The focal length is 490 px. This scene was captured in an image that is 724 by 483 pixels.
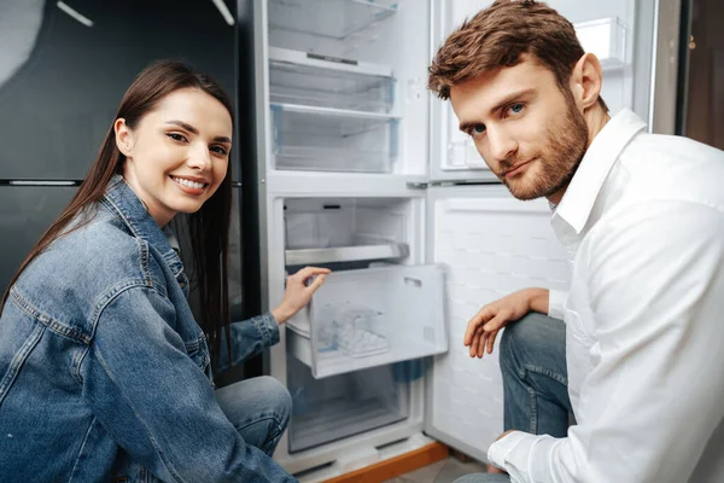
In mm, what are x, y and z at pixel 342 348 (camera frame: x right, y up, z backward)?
(-66, -355, -1621)

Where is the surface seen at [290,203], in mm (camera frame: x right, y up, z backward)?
(-262, 139, -1778)

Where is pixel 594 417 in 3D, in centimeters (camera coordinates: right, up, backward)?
(30, -23, -63)

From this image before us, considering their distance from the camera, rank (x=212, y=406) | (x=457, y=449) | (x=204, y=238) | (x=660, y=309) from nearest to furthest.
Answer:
(x=660, y=309) < (x=212, y=406) < (x=204, y=238) < (x=457, y=449)

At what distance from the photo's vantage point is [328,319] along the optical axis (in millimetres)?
1751

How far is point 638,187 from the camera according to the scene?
639 millimetres

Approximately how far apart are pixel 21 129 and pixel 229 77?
50 cm

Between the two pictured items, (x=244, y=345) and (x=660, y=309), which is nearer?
(x=660, y=309)

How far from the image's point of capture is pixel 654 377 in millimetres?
570

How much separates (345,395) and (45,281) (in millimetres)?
1372

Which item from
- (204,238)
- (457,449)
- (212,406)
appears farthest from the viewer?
(457,449)

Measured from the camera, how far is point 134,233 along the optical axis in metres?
0.84

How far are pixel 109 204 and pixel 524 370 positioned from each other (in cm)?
91

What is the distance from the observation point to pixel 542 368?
1050 millimetres

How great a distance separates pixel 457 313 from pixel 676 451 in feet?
3.46

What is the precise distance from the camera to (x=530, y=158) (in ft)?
2.63

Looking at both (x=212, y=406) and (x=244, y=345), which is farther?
(x=244, y=345)

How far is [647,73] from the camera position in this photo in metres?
1.08

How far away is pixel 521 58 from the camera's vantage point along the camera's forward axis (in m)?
0.79

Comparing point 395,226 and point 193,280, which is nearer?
point 193,280

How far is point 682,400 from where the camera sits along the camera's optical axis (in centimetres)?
57

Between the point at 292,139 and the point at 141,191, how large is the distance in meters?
0.96

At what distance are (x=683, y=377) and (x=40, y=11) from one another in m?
1.38
